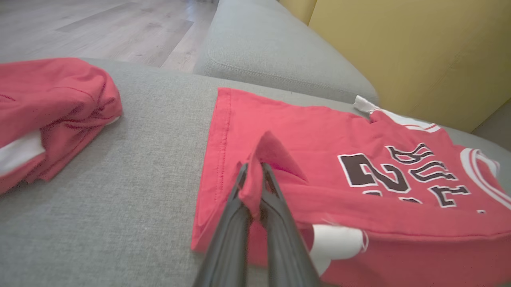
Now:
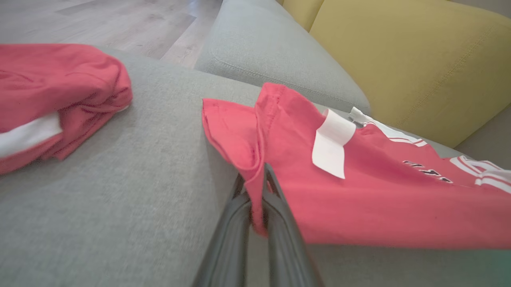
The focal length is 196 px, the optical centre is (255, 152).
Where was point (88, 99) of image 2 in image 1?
[71, 113]
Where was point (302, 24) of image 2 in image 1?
[301, 18]
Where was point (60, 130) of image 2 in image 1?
[42, 150]
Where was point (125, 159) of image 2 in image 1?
[115, 175]
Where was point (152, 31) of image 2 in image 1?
[151, 39]
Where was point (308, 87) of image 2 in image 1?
[311, 81]
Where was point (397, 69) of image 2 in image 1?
[403, 55]
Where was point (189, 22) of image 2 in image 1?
[187, 27]
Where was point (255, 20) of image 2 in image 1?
[251, 19]
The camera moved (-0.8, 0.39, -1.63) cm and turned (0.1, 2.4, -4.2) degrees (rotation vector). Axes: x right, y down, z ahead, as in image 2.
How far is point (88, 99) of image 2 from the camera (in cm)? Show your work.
Match in image 1: (71, 113)
Lens distortion: too large to triangulate
Depth by eye ≈ 15.6 cm
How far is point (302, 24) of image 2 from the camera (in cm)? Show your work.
Match in image 1: (301, 18)
Lens distortion: small
Without the rotation = (301, 18) rotated by (-0.1, -2.4, 4.2) degrees = (302, 23)
Shift in y = 23 - 24 = -1 px, too small to triangulate
Depth by eye ≈ 148.8 cm
